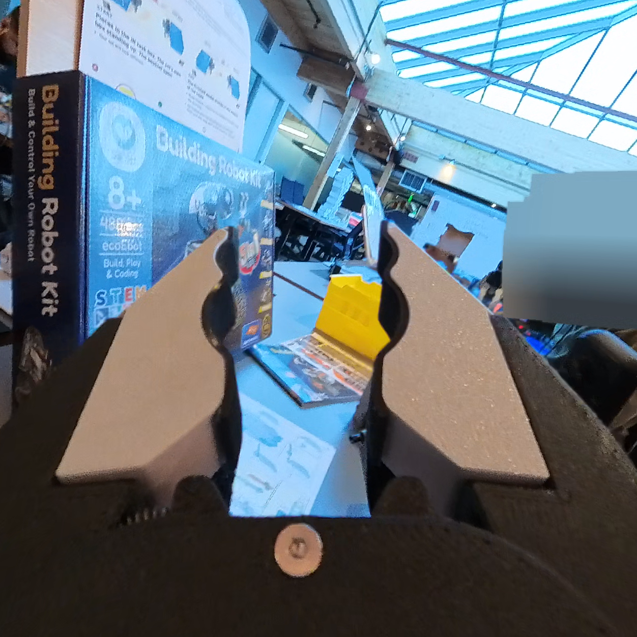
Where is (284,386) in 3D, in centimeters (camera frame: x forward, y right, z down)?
(49.7, -4.0, 7.3)

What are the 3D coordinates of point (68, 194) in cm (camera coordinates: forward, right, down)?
(23.5, -15.0, -7.7)

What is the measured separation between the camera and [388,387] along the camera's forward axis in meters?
0.078

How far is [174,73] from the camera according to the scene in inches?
15.93

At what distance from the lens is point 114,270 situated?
0.881ft

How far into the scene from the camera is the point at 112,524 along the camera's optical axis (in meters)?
0.061

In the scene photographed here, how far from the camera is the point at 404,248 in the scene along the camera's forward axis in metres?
0.116

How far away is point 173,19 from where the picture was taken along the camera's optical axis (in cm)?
38.5

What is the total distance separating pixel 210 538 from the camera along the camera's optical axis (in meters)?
0.055

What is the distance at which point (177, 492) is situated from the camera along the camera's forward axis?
6.4cm

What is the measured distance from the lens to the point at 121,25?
329mm

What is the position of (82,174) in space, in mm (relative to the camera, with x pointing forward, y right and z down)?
(233, -141, -89)

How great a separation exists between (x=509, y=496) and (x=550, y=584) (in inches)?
0.51

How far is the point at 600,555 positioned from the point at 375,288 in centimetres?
86.4
